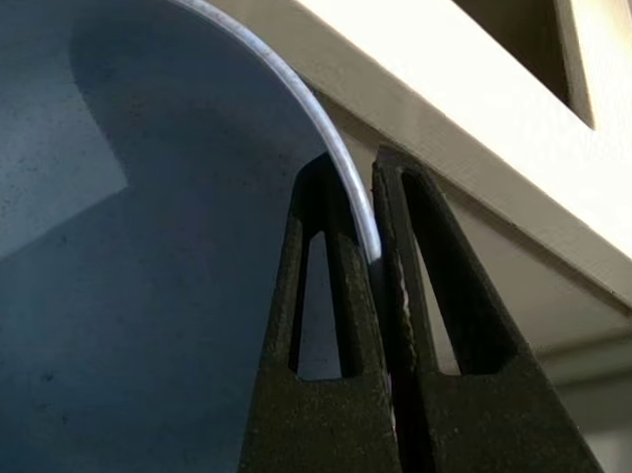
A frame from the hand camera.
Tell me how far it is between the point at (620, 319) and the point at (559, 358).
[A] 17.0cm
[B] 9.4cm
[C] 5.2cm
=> [B]
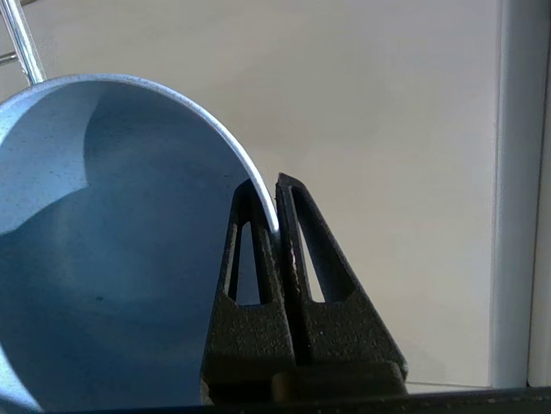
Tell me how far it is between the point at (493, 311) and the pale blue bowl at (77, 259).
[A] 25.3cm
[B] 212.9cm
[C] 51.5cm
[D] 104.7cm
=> [A]
